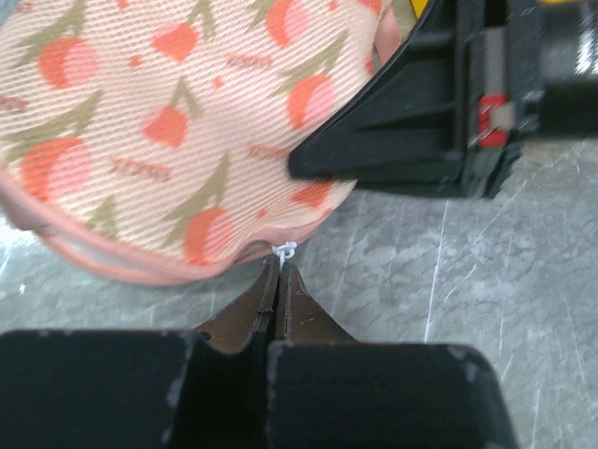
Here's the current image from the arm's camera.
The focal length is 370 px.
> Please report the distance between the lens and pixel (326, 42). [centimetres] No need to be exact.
approximately 18 centimetres
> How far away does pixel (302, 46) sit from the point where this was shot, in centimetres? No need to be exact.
approximately 18 centimetres
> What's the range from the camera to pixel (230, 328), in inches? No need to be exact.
approximately 3 inches
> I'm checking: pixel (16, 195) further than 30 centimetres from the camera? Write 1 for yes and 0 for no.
0
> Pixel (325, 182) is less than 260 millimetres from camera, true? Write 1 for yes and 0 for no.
1
